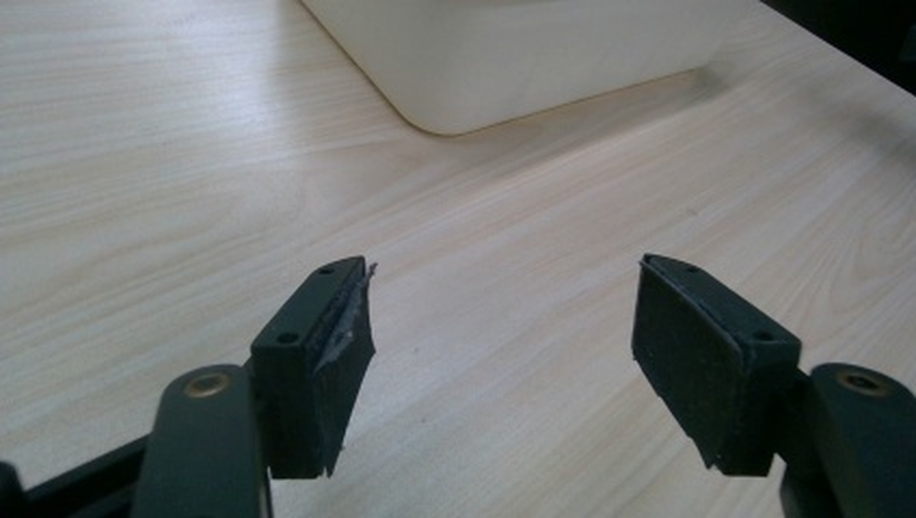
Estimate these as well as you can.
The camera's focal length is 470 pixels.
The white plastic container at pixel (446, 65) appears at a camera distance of 8 in.
